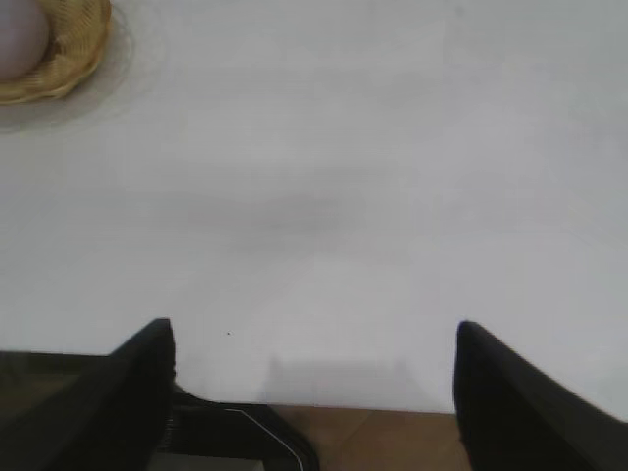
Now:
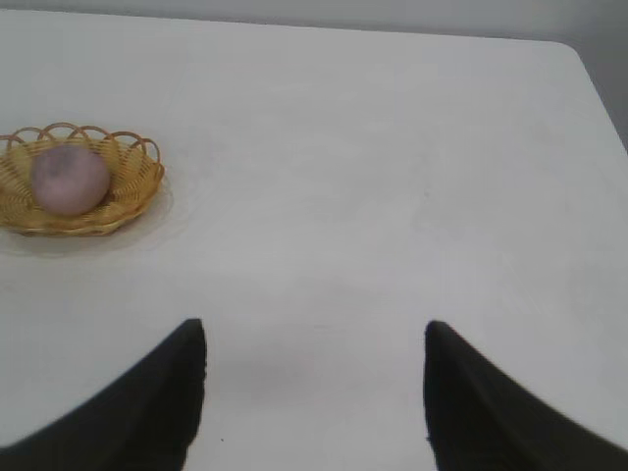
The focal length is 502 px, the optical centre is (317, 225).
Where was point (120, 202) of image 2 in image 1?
[68, 54]
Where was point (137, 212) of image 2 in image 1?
[90, 69]
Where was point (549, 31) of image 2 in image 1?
out of view
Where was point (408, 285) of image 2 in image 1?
[431, 142]
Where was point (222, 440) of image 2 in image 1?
[227, 335]
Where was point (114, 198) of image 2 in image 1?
[59, 49]
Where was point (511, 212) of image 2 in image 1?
[566, 30]
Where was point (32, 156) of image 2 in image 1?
out of view
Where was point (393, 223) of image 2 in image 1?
[414, 58]
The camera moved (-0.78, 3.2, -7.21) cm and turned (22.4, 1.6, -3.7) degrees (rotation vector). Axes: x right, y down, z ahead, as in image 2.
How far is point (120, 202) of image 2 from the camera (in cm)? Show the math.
In image 1: (68, 54)
Lens distortion: small
Without the rotation = (68, 54) rotated by (-22.4, -1.6, 3.7) degrees = (70, 240)
Disparity in x = 70 - 120 = -50 px
Pixels from centre = 70 - 317 = -247 px
Depth = (focal length · move right - pixels from centre · move ahead) / disparity = (502 · (-0.78) - (-247) · (-7.21)) / (-50) = (-391.56 - 1780.87) / (-50) = -2172.43 / (-50) = 43.4 cm
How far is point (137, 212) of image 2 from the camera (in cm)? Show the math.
In image 1: (90, 69)
Lens distortion: small
Without the rotation = (90, 69) rotated by (-22.4, -1.6, 3.7) degrees = (88, 255)
Disparity in x = 88 - 137 = -49 px
Pixels from centre = 88 - 317 = -229 px
Depth = (focal length · move right - pixels from centre · move ahead) / disparity = (502 · (-0.78) - (-229) · (-7.21)) / (-49) = (-391.56 - 1651.09) / (-49) = -2042.65 / (-49) = 41.7 cm
